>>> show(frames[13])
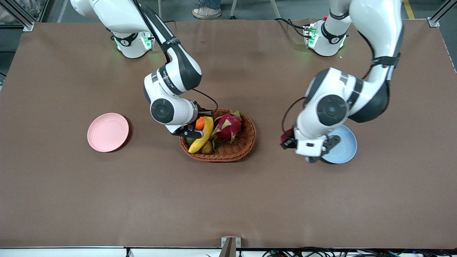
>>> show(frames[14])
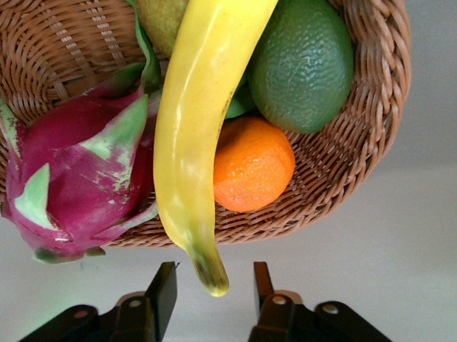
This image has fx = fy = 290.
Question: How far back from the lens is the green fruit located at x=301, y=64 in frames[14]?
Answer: 14.9 cm.

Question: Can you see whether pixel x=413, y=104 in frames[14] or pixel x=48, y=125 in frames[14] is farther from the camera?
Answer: Pixel x=413, y=104 in frames[14].

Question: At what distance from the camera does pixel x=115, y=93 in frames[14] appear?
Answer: 22.1 cm.

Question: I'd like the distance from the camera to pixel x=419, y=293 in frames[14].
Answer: 33.6 cm.

